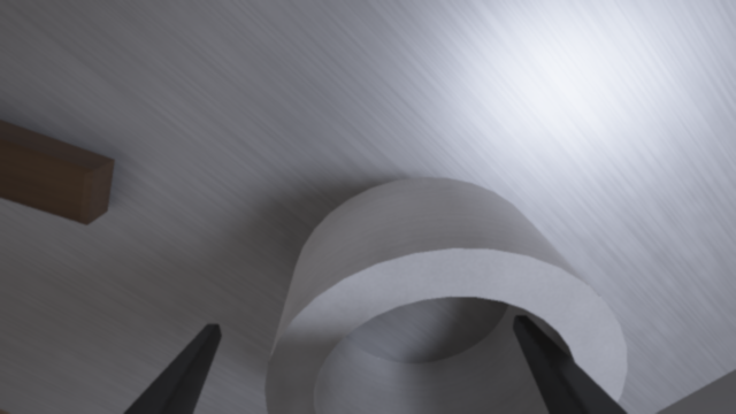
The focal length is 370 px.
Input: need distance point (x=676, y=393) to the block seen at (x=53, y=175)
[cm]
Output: 27.4 cm
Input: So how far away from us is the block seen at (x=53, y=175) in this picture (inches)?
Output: 4.4 in
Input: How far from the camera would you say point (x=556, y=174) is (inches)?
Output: 5.1 in
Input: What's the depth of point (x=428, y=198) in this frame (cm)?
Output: 11.2 cm
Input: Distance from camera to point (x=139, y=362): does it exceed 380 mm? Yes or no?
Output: no
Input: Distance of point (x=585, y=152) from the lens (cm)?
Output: 12.6 cm
